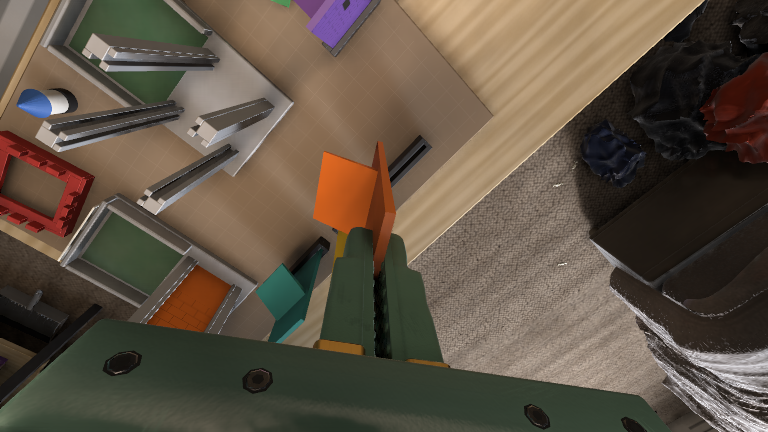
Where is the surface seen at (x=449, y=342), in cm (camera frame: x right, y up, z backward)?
(32.6, -63.0, -160.7)

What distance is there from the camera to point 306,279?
352 mm

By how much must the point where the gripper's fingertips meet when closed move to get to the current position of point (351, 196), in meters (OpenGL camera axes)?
(-0.015, 0.027, -0.047)

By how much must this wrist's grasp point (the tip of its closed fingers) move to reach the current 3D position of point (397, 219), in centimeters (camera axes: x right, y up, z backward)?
(2.3, 1.1, -27.0)

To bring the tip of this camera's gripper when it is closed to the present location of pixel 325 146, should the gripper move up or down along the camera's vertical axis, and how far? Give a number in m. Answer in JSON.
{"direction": "up", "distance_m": 0.094}

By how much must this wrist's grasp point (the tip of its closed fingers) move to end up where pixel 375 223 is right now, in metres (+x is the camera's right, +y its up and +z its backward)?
(0.001, 0.012, 0.009)

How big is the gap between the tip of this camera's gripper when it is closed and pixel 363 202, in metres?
0.051

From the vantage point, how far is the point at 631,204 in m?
1.292

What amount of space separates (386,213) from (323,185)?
9.9 centimetres

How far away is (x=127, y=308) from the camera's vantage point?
1.411 metres

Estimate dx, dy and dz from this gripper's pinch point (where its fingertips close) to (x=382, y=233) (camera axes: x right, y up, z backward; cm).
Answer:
(0.5, 0.9, 3.1)

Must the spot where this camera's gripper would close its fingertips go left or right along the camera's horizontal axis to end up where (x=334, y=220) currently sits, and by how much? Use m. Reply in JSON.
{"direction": "left", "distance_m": 0.027}

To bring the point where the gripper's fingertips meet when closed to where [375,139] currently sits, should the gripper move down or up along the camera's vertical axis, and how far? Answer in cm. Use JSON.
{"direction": "up", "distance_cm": 10.2}

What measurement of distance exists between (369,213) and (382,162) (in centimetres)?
3.0

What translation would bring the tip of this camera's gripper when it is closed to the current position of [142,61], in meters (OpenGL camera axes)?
(-0.156, 0.119, -0.064)

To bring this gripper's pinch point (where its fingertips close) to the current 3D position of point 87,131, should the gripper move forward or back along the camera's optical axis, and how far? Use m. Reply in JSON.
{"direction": "forward", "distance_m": 0.061}

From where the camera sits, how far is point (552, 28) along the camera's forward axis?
1.117 feet

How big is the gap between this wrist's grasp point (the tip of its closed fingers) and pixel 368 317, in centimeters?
6.0

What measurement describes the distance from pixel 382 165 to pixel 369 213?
0.094 ft

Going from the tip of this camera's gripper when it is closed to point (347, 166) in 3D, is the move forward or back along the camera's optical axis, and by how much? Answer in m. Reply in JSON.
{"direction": "forward", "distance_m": 0.043}
